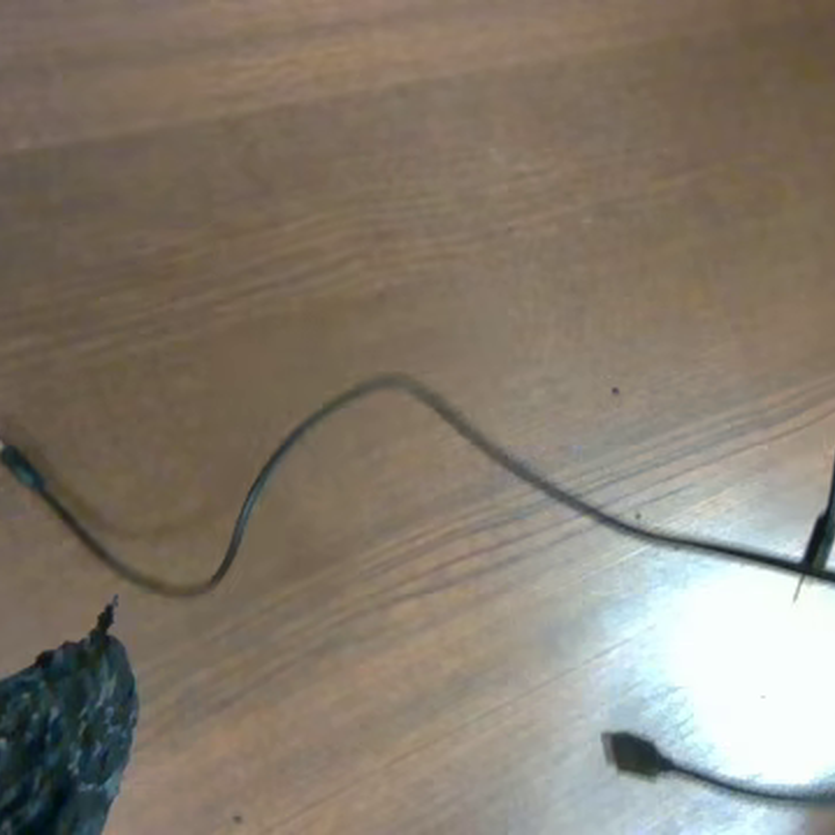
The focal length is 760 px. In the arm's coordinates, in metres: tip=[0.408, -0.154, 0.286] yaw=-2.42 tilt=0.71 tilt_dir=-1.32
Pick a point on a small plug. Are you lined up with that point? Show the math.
Small plug: at (634, 754)
Going straight down, the gripper lands at: (287, 577)
Gap right in the picture ≈ 0.196 m
Gap up in the picture ≈ -0.102 m
Picture right, in the arm's axes = (cos(yaw), sin(yaw)) = (cos(-2.42), sin(-2.42)) = (-0.751, -0.661)
Picture up, in the arm's axes = (-sin(yaw), cos(yaw)) = (0.661, -0.751)
Move = gap right × picture right + gap up × picture up = 0.196 × (-0.751, -0.661) + (-0.102) × (0.661, -0.751) = (-0.215, -0.053) m
Goal = tip + move = (0.408, -0.154) + (-0.215, -0.053) = (0.193, -0.207) m
Distance to move = √((-0.215)² + (-0.053)²) = 0.221 m
Lined up (within 0.02 m)? 0.221 ≥ 0.02, so no
